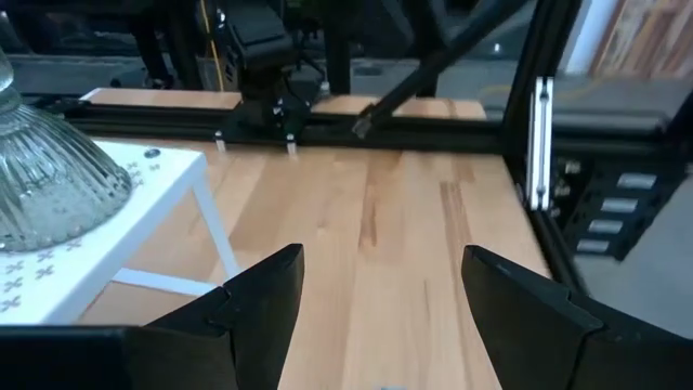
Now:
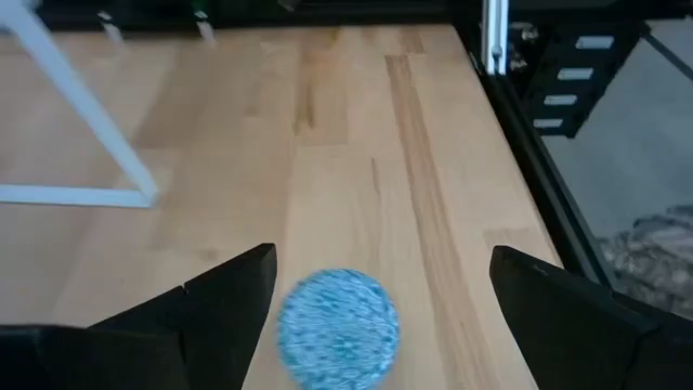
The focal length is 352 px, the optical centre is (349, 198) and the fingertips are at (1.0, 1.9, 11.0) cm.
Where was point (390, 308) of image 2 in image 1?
out of view
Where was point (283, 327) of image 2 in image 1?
out of view
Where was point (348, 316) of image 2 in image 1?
out of view
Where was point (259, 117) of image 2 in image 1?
[329, 230]
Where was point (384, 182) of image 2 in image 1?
[434, 304]
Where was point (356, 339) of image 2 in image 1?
out of view
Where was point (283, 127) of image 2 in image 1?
[350, 242]
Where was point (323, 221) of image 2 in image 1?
[379, 336]
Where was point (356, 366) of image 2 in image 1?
out of view
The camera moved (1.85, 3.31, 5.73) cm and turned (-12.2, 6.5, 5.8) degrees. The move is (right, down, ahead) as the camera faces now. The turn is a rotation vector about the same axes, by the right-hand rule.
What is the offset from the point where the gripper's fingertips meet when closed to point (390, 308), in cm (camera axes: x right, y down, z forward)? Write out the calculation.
Match in image 1: out of view, so can't triangulate
Depth ≈ 17.5 cm
Right of the camera = (x - centre x) · depth / focal length = (390 - 349) · 17.5 / 352 = 2.0 cm
Down from the camera = (y - centre y) · depth / focal length = (308 - 198) · 17.5 / 352 = 5.5 cm
From the fingertips = (right, down, depth) - fingertips = (2.0, 5.5, 17.5) - (1.0, 1.9, 11.0) = (1.0, 3.6, 6.5) cm
Is that point where the fingertips would close? no
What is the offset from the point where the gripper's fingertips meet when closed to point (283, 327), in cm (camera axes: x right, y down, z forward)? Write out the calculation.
Match in image 1: out of view, so can't triangulate
Depth ≈ 17.4 cm
Right of the camera = (x - centre x) · depth / focal length = (283 - 349) · 17.4 / 352 = -3.3 cm
Down from the camera = (y - centre y) · depth / focal length = (327 - 198) · 17.4 / 352 = 6.4 cm
From the fingertips = (right, down, depth) - fingertips = (-3.3, 6.4, 17.4) - (1.0, 1.9, 11.0) = (-4.3, 4.5, 6.4) cm
Is that point where the fingertips would close? no
